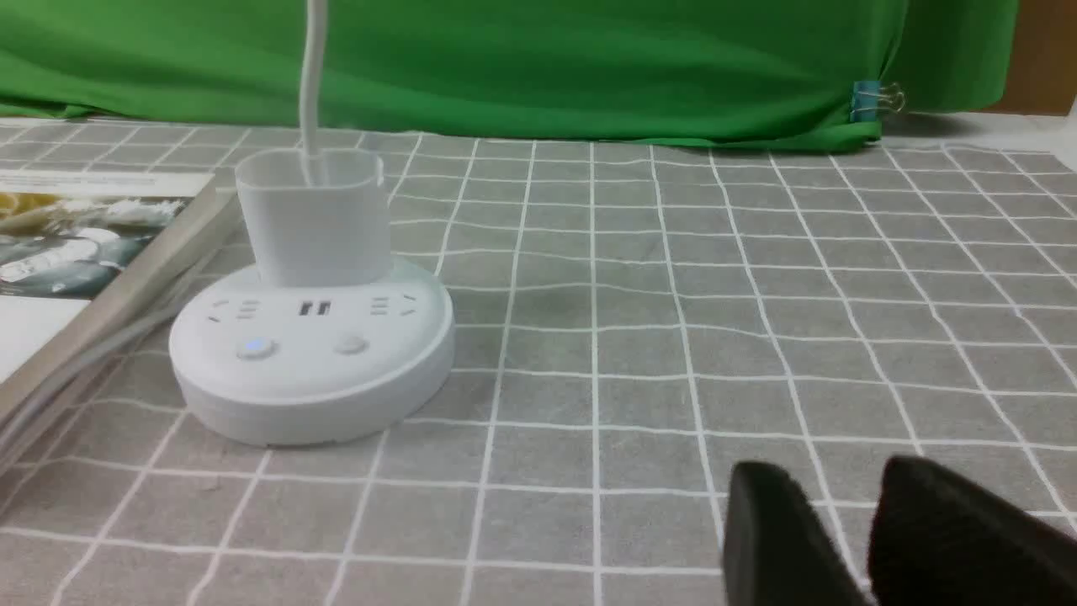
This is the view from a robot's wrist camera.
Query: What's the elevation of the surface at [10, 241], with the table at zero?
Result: 3.6cm
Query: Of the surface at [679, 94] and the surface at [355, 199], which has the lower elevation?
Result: the surface at [679, 94]
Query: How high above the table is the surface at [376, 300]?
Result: 2.9cm
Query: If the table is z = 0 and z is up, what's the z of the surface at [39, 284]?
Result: 3.6cm
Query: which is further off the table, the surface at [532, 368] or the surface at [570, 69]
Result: the surface at [570, 69]
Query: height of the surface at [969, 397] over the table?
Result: 0.0cm
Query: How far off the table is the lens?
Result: 24.4cm
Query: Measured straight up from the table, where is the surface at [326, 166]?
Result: 8.7cm
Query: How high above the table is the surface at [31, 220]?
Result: 3.6cm
